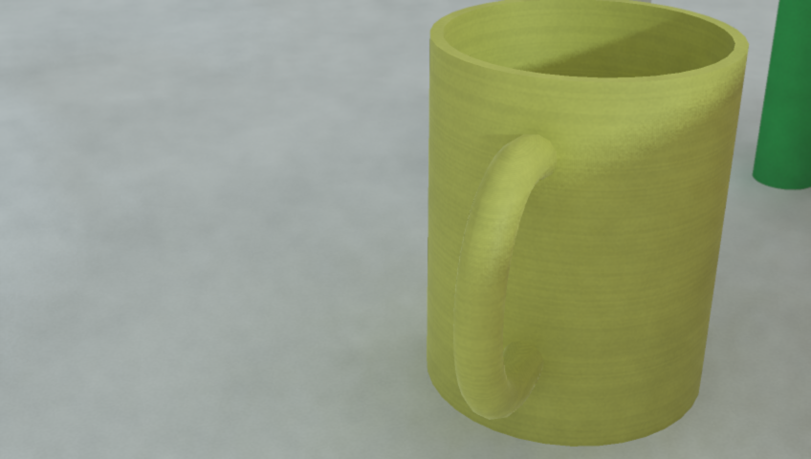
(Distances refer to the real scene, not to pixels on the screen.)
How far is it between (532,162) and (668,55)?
3.18 inches

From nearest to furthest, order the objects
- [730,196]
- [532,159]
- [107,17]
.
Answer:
[532,159] → [730,196] → [107,17]

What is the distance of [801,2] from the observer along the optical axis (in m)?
0.362

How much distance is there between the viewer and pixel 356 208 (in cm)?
37.5

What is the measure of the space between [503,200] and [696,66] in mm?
89

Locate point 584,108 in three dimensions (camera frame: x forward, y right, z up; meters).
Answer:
(0.216, 0.037, 0.025)

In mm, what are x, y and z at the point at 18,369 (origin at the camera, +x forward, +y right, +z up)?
(282, -103, -37)

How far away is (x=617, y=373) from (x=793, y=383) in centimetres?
6.1

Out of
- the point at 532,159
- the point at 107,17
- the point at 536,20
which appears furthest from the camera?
the point at 107,17

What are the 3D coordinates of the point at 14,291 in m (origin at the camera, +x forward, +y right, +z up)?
(0.321, -0.118, -0.019)

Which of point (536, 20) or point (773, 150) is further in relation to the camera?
point (773, 150)

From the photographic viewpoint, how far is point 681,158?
22.5 cm

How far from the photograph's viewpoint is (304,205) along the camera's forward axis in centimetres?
37.7

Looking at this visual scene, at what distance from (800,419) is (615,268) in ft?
0.234

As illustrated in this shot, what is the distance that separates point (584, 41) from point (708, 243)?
0.223 feet

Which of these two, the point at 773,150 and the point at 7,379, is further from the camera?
the point at 773,150

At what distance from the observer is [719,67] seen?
0.730ft

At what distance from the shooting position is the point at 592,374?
0.244 metres

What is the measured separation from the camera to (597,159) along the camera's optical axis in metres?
0.221

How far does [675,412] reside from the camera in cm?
26.0

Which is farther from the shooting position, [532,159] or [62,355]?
[62,355]

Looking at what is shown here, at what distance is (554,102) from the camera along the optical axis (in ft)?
0.713

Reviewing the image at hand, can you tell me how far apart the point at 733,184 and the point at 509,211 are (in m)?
0.219
